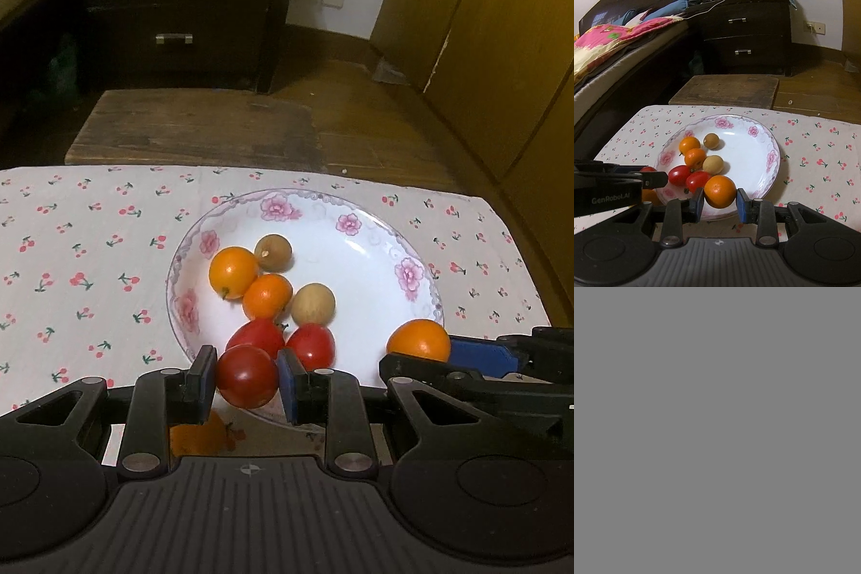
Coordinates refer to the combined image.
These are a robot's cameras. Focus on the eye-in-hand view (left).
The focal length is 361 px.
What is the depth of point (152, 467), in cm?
5.8
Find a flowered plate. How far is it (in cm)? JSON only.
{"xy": [405, 255], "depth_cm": 25.9}
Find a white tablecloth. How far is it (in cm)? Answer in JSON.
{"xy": [24, 260], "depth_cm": 24.6}
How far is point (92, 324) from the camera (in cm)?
22.5
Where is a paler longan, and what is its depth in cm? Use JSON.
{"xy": [313, 304], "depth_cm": 22.5}
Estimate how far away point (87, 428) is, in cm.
7.3
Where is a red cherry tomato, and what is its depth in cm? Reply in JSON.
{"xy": [247, 375], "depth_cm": 13.9}
